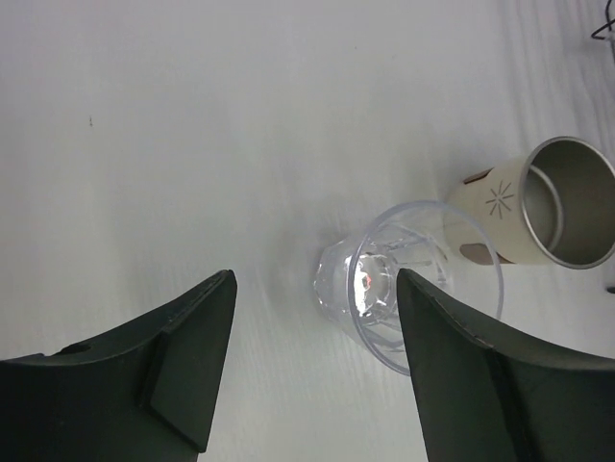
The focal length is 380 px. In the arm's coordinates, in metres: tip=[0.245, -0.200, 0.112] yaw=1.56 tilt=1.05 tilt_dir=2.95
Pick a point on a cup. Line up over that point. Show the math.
Cup: pixel (543, 206)
Where the gripper would land: (273, 283)
Offset right in the image: about 0.186 m
Offset up in the image: about 0.053 m
Image right, in the arm's axes = (cos(yaw), sin(yaw)) = (cos(1.56), sin(1.56)) = (0.011, 1.000)
Image up, in the arm's axes = (-sin(yaw), cos(yaw)) = (-1.000, 0.011)
Move = offset right * image right + offset up * image up = 0.186 * (0.011, 1.000) + 0.053 * (-1.000, 0.011) = (-0.051, 0.187) m
Target = tip + move = (0.245, -0.200) + (-0.051, 0.187) = (0.194, -0.013) m
Distance to move = sqrt((-0.051)^2 + 0.187^2) = 0.194 m
Lined up before the move (within 0.02 m)? 0.194 >= 0.02, so no
